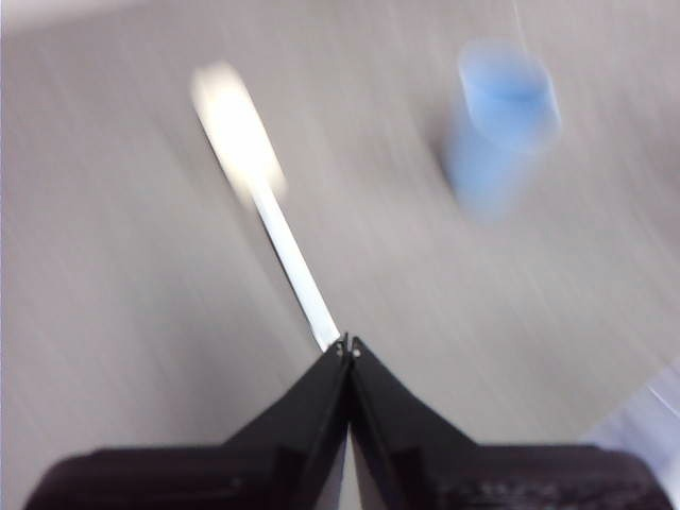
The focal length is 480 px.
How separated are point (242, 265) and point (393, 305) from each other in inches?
5.47

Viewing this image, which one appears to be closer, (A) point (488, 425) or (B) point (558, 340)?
(A) point (488, 425)

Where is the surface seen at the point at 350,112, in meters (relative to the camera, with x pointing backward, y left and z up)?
(-0.564, -0.002, 0.168)

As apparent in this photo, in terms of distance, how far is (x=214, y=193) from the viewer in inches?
18.84

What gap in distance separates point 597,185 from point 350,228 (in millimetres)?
274

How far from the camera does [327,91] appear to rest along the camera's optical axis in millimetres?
581

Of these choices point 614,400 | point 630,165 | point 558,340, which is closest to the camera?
point 614,400

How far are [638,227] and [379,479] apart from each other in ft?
1.64

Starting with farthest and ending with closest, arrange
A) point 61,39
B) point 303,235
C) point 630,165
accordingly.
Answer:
point 61,39
point 630,165
point 303,235

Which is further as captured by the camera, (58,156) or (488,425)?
(58,156)

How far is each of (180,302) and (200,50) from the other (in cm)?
35.5

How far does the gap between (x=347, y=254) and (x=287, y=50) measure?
0.32 meters

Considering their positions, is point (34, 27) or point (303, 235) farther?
point (34, 27)

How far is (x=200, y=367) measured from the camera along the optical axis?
373 mm

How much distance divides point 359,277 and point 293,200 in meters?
0.11

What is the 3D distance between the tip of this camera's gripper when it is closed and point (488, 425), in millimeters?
272

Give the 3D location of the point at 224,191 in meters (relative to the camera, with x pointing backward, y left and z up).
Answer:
(-0.480, 0.123, 0.064)

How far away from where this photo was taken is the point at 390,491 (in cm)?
7.5

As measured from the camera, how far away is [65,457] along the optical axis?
12.95 inches

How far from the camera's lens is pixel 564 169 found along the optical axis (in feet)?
1.74

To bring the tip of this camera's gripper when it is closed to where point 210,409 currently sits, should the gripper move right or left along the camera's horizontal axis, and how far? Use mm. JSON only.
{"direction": "left", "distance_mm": 100}

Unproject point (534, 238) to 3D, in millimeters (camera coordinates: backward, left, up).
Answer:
(-470, -182, 17)

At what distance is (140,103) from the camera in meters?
0.54

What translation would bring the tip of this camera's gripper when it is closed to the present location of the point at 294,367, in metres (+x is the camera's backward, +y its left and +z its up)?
(-0.245, 0.042, -0.060)

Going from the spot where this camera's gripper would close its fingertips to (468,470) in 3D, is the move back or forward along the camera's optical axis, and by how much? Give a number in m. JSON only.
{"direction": "back", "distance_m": 0.079}

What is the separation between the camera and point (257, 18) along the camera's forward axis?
2.120ft

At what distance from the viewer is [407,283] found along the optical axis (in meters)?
0.43
